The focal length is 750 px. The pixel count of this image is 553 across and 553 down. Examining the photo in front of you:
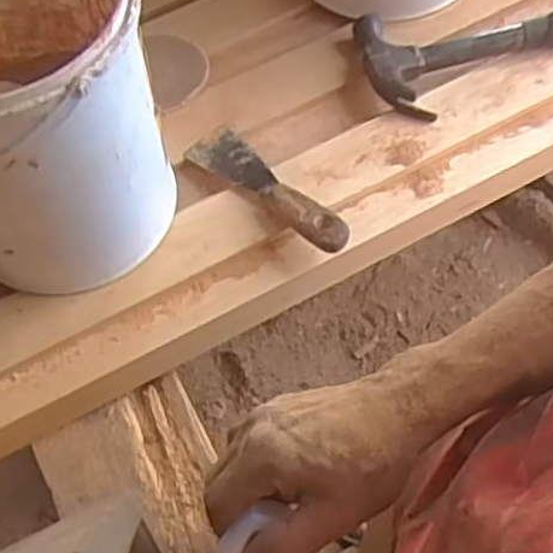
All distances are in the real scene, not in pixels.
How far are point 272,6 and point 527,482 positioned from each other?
0.533 metres

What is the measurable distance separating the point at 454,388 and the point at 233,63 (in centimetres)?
42.3

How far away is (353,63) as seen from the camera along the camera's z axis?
27.26 inches

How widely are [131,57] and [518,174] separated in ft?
1.165

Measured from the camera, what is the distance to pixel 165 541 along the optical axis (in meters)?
0.532

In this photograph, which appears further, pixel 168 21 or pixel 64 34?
pixel 168 21

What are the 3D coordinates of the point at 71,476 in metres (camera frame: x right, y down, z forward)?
(-0.156, 0.152, 0.551)

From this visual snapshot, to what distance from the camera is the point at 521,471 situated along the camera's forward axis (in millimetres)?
362

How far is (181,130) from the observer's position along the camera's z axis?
663 millimetres

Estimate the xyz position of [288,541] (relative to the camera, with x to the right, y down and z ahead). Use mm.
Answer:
(7, 143, 393)

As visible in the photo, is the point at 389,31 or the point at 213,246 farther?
the point at 389,31

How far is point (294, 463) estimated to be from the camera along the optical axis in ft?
1.257

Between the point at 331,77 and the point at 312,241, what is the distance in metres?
0.181

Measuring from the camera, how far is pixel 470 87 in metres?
0.676

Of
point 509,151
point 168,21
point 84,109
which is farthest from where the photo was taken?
point 168,21

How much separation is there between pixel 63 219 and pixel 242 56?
0.950 feet

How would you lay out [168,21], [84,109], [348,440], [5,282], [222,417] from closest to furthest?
[348,440], [84,109], [5,282], [168,21], [222,417]

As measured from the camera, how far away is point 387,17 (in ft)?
2.388

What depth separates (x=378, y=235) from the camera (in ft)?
2.024

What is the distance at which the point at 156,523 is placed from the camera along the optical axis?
53.9 centimetres

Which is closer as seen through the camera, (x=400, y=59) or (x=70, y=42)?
(x=70, y=42)

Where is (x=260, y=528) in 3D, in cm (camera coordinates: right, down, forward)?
(-0.8, 13.9, 40.0)

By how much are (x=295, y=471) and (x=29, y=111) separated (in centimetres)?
24.3
